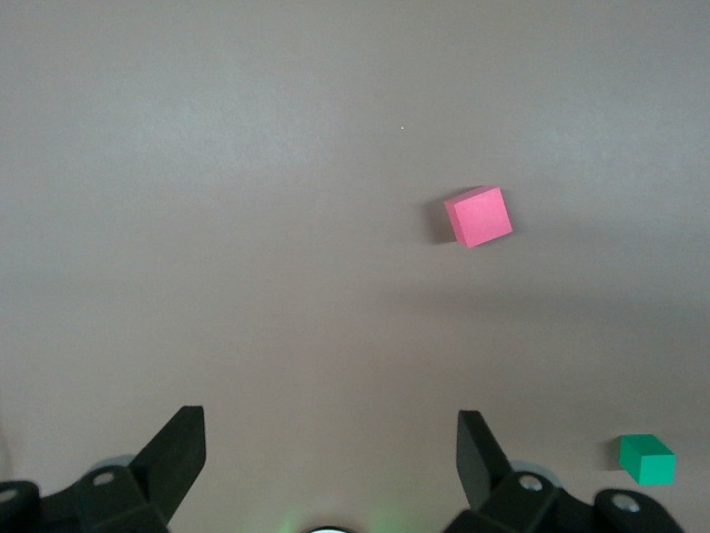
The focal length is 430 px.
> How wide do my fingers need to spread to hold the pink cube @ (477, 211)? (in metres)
From the image, the width of the pink cube @ (477, 211) is estimated at 0.07 metres.
